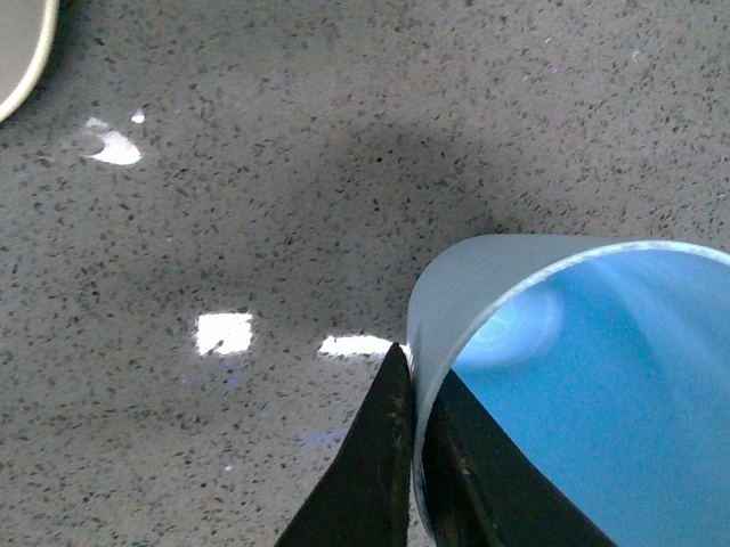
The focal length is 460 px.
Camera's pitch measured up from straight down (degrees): 12
